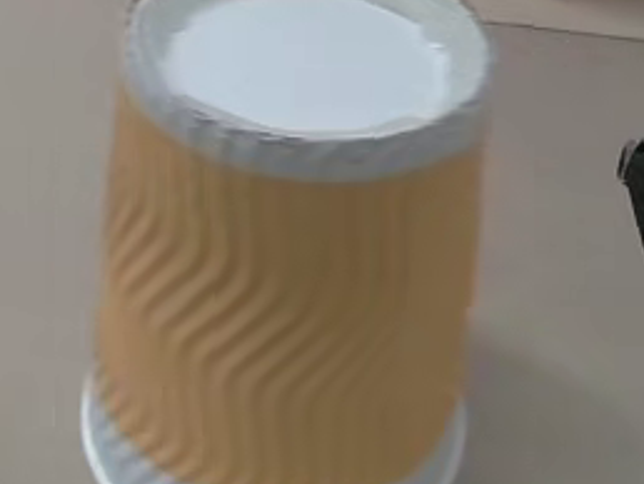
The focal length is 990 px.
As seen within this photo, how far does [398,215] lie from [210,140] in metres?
0.027

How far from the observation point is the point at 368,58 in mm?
133

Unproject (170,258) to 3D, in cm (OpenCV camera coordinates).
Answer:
(-2.1, 0.2, 13.6)

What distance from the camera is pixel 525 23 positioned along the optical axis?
295 millimetres

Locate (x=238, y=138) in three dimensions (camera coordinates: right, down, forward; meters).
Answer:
(-0.010, -0.013, 0.121)

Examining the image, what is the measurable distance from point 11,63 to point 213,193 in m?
0.157

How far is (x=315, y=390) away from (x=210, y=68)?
0.163ft

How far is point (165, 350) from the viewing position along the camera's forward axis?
5.77 inches

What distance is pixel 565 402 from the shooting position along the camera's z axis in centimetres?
19.6

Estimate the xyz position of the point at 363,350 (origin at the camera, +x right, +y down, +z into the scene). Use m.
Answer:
(0.006, 0.015, 0.145)

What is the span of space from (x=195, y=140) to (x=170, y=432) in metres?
0.053

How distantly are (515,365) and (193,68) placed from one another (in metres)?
0.102

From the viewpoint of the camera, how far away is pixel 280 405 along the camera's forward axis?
14.8 cm

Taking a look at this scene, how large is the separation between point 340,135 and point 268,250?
0.064ft

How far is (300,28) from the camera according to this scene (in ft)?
0.450

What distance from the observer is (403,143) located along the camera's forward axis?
0.124 m

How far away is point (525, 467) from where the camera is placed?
185 mm

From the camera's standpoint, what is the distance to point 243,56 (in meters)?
0.131
